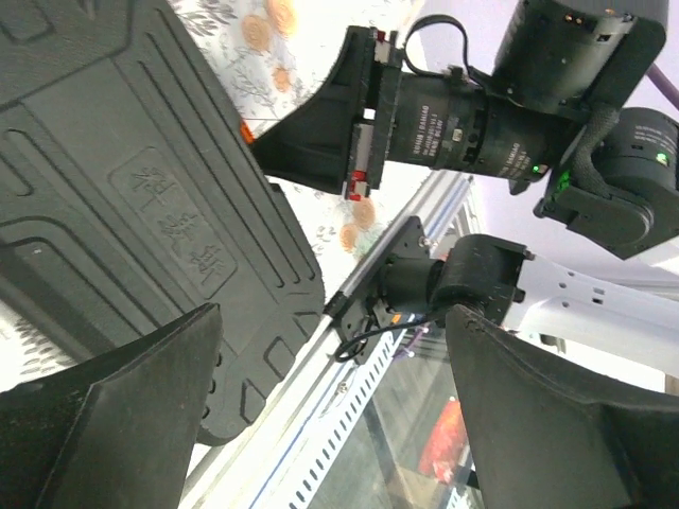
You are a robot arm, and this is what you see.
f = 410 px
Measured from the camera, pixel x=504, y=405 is 98 millimetres away.
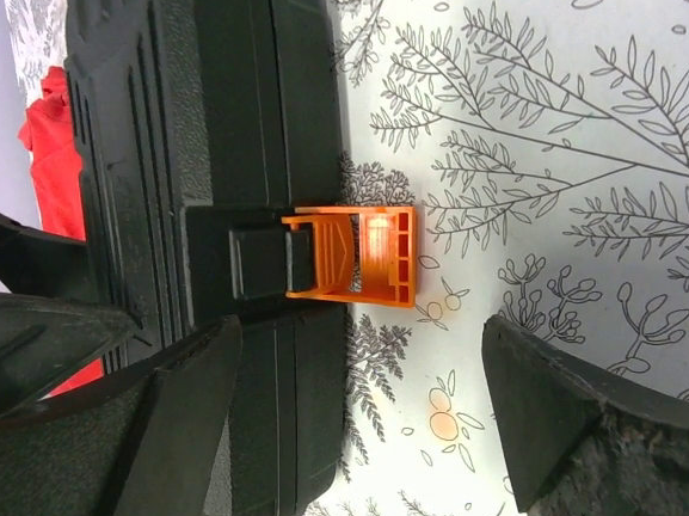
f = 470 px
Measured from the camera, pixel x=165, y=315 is 182 millimetres away.
